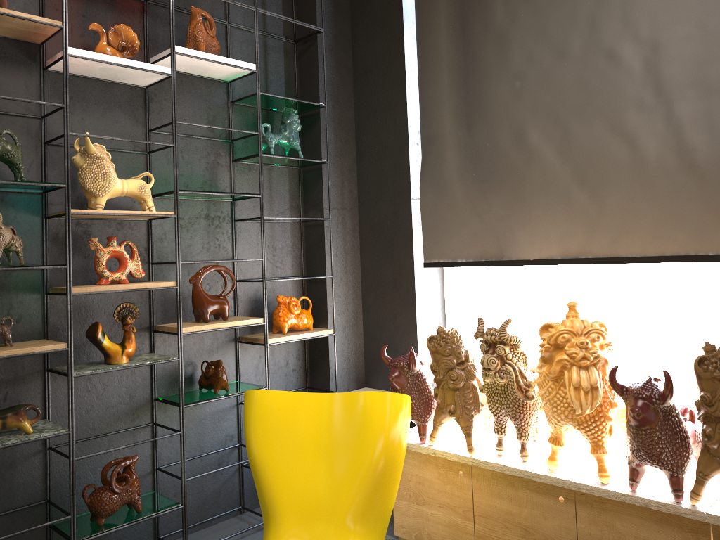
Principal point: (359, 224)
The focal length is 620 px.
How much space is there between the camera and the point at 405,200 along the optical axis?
12.1 ft

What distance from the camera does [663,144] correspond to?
105 inches

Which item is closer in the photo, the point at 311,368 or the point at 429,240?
the point at 429,240

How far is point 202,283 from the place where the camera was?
332 cm

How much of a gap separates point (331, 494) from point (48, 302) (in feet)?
4.99

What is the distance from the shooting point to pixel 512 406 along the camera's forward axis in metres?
2.49

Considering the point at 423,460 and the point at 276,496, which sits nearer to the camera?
the point at 276,496

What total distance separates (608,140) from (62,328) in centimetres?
262

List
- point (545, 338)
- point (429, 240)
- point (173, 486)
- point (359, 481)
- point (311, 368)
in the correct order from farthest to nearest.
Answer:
point (311, 368)
point (429, 240)
point (173, 486)
point (545, 338)
point (359, 481)

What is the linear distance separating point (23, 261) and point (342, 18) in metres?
2.39

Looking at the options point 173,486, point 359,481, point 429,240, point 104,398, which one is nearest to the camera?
point 359,481

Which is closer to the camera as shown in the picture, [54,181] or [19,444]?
[19,444]

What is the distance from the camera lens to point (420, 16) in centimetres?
361

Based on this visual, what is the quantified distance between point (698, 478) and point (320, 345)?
2187 millimetres

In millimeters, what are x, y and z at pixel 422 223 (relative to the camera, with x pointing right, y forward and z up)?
(363, 3584, 6)

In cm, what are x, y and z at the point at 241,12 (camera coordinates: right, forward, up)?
(-69, 362, 124)

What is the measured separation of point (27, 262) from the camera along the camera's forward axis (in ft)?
8.89

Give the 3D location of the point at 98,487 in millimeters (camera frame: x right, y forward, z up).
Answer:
(-1144, 2723, -1150)

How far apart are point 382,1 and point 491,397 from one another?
247 cm

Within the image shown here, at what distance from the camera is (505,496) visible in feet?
8.21

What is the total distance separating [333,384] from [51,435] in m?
1.63

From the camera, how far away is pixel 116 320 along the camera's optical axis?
2.82 metres

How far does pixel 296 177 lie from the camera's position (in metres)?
3.84
